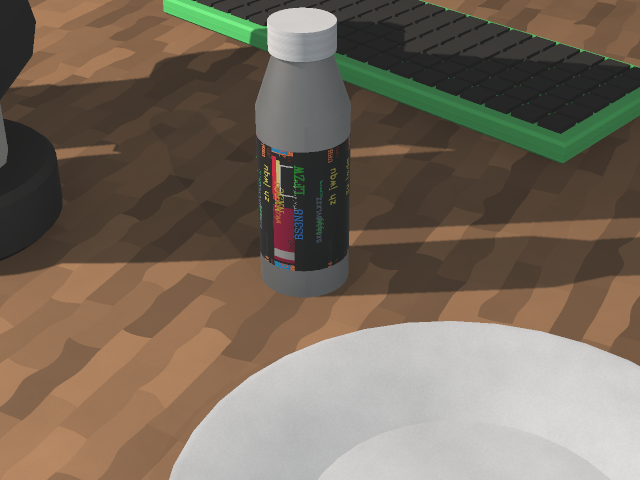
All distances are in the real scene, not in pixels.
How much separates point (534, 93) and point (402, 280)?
0.664ft

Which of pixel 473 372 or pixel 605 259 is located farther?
pixel 605 259

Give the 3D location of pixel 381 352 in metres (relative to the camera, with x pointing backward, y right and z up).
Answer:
(-0.458, 0.026, -0.047)

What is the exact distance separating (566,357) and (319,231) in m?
0.12

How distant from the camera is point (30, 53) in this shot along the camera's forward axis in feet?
1.88

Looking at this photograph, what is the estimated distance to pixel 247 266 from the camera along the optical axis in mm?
543

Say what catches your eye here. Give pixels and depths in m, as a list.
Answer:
- bottle [303, 156]: 0.480 m

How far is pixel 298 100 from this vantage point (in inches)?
18.49

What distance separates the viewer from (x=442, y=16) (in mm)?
787

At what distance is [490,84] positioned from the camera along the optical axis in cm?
68.6

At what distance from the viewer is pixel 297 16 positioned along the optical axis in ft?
1.55

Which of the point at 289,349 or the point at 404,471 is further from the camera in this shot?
the point at 289,349

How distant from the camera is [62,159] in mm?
639

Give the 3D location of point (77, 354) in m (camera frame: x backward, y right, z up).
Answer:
(-0.484, -0.107, -0.051)

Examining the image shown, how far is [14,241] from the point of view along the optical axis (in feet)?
1.78

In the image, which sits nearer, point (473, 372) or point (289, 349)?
point (473, 372)

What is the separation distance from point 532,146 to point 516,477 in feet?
0.90

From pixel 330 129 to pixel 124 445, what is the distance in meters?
0.16
